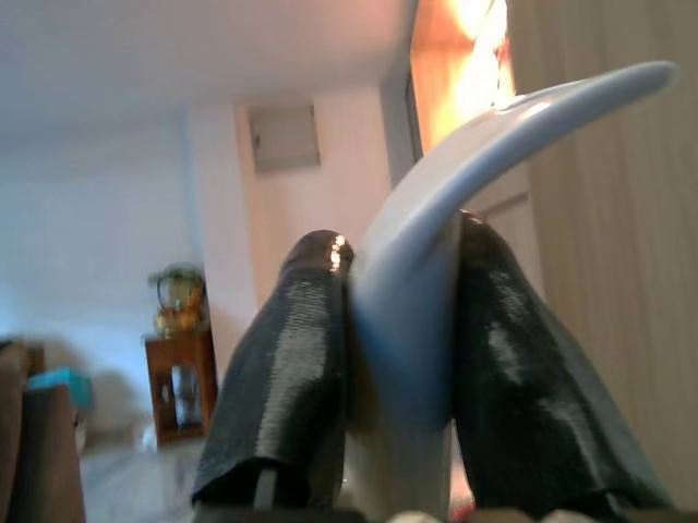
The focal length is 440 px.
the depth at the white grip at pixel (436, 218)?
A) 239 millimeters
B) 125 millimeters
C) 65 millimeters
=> C) 65 millimeters
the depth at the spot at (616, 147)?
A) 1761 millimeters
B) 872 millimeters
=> B) 872 millimeters
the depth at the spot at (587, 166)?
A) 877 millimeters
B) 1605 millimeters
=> A) 877 millimeters
